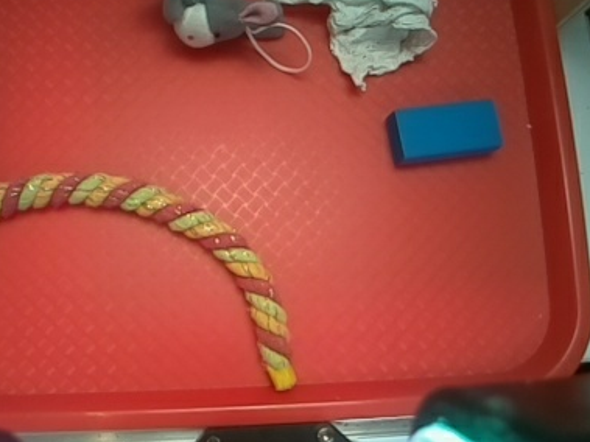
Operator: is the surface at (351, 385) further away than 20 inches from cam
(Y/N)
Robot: N.
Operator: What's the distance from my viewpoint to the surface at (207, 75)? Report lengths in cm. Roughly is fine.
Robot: 31
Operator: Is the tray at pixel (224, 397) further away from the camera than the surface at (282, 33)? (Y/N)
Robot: N.
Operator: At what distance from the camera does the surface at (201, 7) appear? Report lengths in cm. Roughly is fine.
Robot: 28
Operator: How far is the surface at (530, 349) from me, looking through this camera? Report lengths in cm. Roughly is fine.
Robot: 30
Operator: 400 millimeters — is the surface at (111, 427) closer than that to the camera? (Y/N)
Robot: Y.
